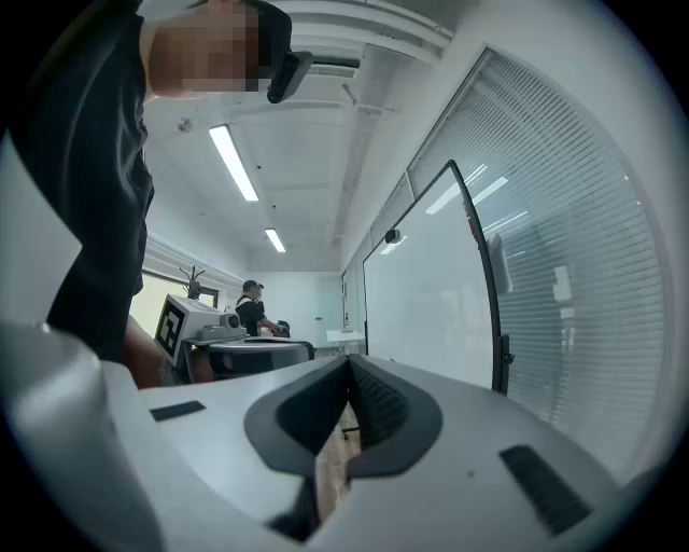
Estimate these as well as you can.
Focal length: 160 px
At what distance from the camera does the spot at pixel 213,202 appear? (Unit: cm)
246.5 cm
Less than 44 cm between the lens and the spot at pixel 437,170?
no
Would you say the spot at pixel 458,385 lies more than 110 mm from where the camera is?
no
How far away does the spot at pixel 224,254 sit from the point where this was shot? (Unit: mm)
3390 mm
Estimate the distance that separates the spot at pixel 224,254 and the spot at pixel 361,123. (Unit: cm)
389.4 cm
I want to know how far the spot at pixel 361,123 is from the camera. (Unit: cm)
163.1 cm
